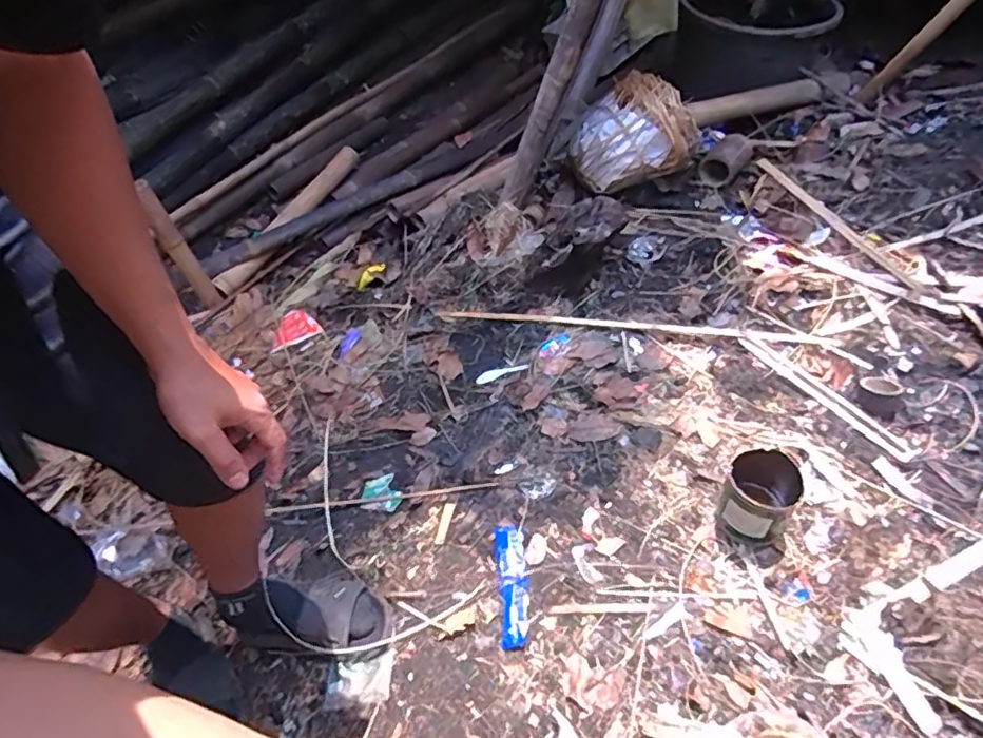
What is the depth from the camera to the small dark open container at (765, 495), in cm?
93.9
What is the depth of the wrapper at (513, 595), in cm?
97.0
